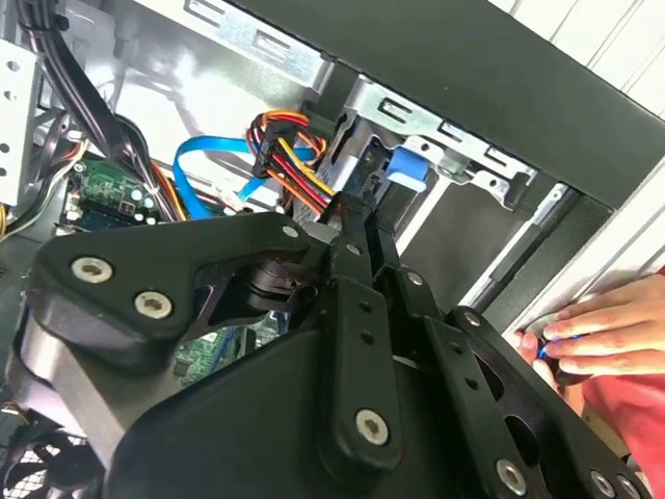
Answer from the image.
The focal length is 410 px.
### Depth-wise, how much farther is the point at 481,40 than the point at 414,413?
5.4 centimeters

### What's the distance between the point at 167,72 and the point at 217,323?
25.0 centimeters

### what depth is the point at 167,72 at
28.7 centimeters

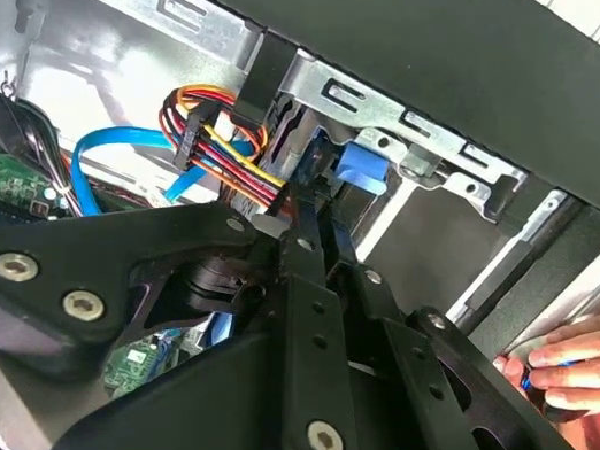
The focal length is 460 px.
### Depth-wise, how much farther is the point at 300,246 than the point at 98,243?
3.8 centimeters

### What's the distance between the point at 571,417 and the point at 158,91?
42.7 centimeters

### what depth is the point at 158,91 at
28.6 centimeters

